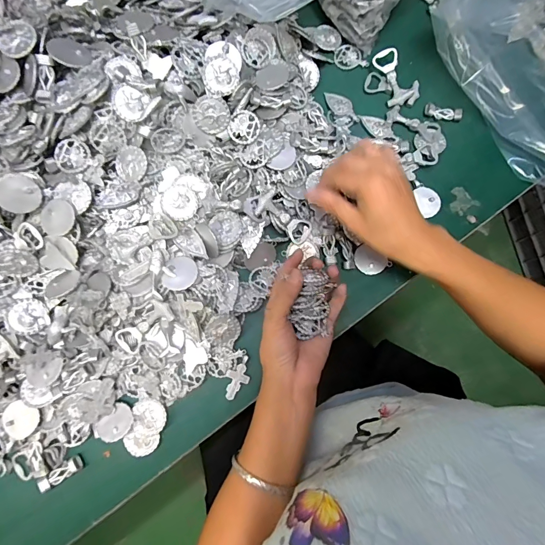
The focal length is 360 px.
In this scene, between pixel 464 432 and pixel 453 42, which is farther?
pixel 453 42

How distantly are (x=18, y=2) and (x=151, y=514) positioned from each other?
1.21m

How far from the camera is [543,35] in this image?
0.46m

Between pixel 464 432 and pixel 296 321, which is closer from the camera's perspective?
pixel 464 432

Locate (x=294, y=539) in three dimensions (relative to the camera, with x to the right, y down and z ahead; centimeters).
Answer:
(1.3, 15.8, 21.7)

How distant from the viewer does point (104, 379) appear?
37.6 centimetres

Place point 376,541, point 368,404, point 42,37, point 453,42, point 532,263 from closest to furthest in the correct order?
point 376,541 → point 368,404 → point 42,37 → point 453,42 → point 532,263

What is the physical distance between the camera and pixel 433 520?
197 millimetres

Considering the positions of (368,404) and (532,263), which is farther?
(532,263)

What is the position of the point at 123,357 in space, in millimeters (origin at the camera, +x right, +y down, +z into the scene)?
(-158, 90, 389)

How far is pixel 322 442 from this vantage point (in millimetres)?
356

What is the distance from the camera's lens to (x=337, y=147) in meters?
0.42

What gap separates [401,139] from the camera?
1.431ft

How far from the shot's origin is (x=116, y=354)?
0.39 metres

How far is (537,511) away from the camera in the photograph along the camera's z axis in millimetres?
179

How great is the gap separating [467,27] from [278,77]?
238 millimetres

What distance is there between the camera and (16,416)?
37.4 centimetres

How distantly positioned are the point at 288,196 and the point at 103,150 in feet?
0.66

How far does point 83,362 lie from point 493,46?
589 millimetres

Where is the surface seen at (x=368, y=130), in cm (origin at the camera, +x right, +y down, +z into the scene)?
(11.9, -17.6, 44.1)

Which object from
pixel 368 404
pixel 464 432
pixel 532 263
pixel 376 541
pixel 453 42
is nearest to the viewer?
pixel 376 541

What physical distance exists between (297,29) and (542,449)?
1.577 feet

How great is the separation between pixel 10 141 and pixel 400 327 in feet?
3.32
